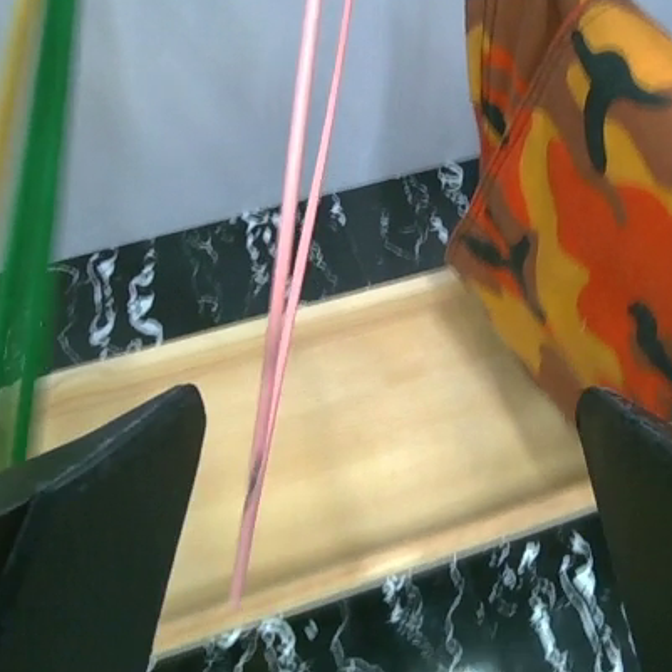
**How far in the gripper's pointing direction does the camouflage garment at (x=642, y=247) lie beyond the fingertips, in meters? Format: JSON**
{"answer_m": 0.157}

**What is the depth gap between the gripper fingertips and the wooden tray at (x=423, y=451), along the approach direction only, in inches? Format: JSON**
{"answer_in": 7.9}

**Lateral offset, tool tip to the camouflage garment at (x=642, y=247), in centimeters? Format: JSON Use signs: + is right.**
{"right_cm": 12.0}

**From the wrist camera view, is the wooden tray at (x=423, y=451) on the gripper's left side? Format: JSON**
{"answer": false}

